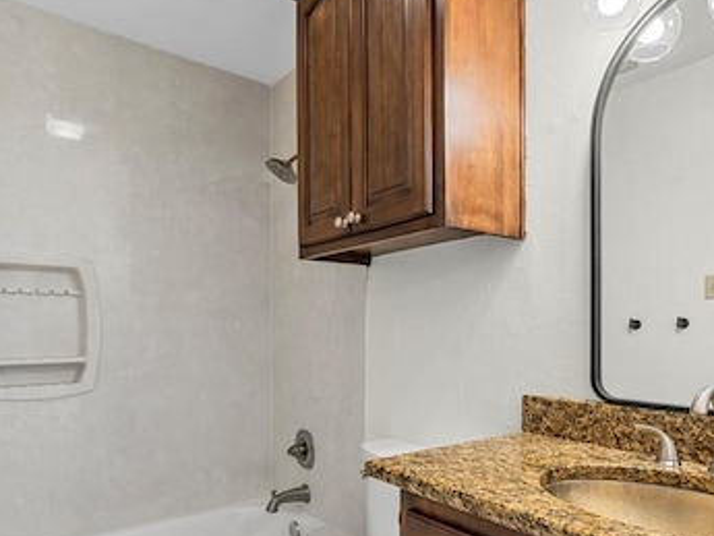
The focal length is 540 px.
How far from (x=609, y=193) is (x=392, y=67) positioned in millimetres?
601

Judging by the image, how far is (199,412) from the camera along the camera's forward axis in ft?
8.19

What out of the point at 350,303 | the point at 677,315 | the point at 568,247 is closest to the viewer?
the point at 677,315

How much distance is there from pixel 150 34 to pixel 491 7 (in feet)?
5.31

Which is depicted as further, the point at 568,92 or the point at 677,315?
the point at 568,92

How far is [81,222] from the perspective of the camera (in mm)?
2309

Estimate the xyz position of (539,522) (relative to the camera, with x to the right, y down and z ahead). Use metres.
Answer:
(0.24, 0.34, 0.67)

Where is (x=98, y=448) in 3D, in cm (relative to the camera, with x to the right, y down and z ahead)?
(-106, 76, 224)

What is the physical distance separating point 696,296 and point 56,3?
7.95 ft

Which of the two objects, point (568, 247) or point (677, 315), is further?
point (568, 247)

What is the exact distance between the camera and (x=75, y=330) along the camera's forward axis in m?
2.27

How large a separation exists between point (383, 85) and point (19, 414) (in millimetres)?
1840

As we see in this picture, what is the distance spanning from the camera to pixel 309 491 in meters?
2.31

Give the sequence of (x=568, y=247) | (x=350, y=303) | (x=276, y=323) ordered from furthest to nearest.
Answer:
(x=276, y=323)
(x=350, y=303)
(x=568, y=247)

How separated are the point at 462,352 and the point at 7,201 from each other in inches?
71.0

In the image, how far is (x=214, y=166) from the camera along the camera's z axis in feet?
8.72

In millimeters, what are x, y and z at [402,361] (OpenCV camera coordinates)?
(161, 327, 1819)

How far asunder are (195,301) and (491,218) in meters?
1.64

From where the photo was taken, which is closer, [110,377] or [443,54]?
[443,54]

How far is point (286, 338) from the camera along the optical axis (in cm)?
261

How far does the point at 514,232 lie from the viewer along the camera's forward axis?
1.39 meters

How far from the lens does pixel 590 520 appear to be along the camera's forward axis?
26.0 inches

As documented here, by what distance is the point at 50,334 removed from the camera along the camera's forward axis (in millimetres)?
2210
